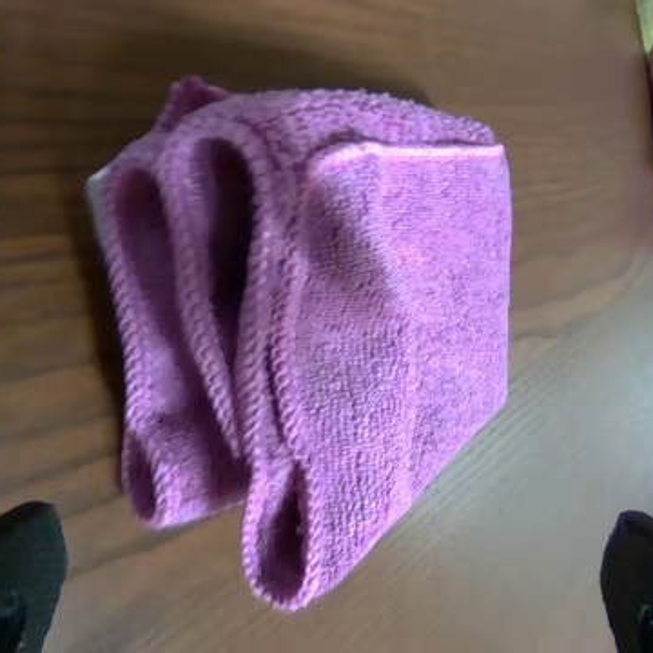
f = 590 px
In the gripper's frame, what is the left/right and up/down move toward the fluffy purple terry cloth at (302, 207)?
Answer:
Left: 0.2 inches, up: 1.7 inches.
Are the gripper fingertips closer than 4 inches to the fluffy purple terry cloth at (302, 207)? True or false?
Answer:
True.
